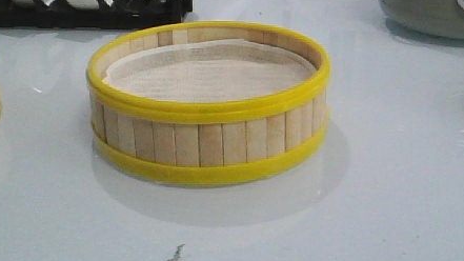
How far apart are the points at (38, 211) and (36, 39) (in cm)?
43.2
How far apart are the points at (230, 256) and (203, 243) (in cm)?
2.2
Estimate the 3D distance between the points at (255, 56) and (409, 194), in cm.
23.8
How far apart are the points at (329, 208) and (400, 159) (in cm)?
9.7
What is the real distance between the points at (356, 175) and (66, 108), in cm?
30.1
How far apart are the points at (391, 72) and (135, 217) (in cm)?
37.2
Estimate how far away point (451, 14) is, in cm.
66.2
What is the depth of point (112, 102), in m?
0.406
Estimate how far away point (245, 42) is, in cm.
57.4
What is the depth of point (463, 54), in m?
0.675
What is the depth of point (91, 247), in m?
0.345
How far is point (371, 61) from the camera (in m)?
0.649
